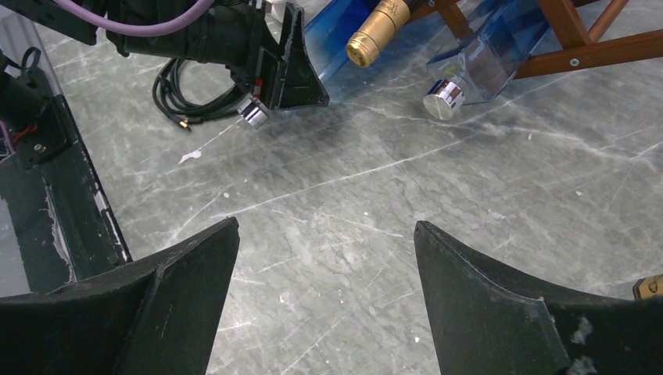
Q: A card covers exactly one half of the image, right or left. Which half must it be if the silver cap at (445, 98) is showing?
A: Left
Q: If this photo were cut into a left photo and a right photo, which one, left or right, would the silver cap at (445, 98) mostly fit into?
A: Right
